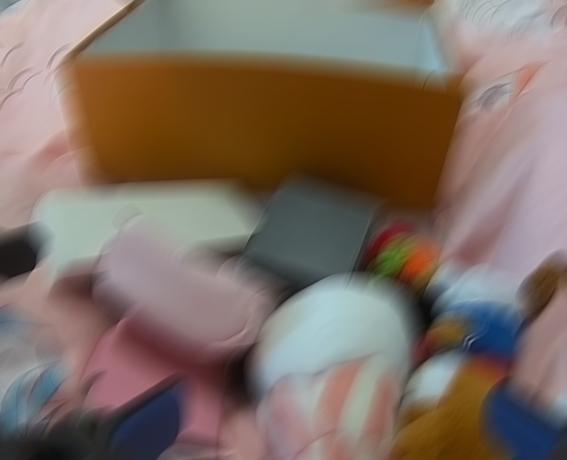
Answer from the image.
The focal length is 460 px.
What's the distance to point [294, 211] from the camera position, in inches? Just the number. 12.8
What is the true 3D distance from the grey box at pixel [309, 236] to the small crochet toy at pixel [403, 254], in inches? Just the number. 2.5
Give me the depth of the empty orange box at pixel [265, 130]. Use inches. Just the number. 13.4
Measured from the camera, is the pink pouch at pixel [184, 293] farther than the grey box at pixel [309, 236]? no
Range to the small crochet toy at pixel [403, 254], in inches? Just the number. 11.8
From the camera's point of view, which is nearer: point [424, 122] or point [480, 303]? point [480, 303]
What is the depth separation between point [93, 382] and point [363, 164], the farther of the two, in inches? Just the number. 4.4
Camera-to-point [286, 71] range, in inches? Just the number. 12.0
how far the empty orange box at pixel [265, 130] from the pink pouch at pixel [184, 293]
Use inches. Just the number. 6.4
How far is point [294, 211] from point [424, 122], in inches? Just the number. 4.4
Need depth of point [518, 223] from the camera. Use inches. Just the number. 10.5
